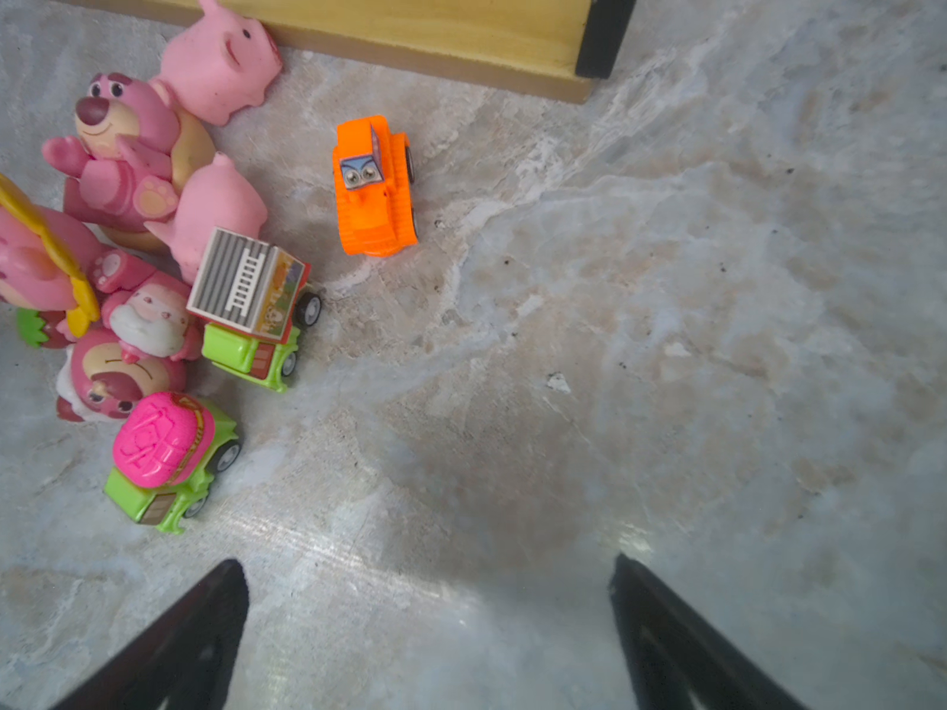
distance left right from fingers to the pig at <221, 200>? Approximately 3.0 in left.
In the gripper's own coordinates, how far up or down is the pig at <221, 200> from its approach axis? Nudge it 2.7 in up.
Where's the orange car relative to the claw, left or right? Looks like left.
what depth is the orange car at Close to 5.5 in.
